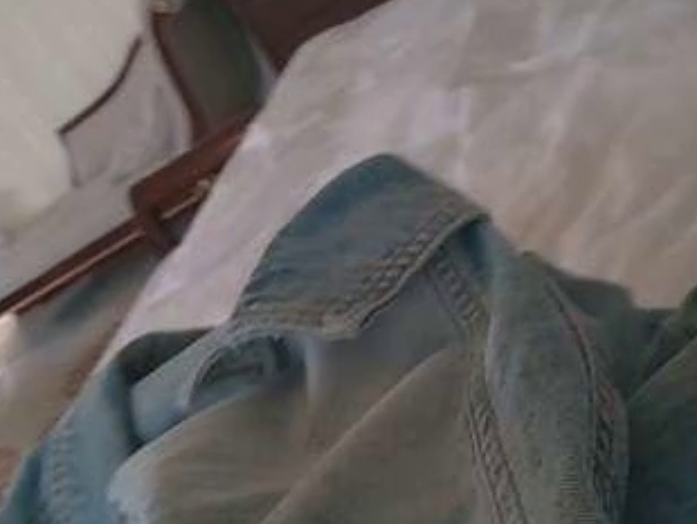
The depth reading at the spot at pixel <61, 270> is 3.57 m.
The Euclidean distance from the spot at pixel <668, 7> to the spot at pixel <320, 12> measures 2.45 m.
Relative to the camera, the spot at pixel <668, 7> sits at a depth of 0.80 m.
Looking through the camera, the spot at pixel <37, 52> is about 3.85 m away.
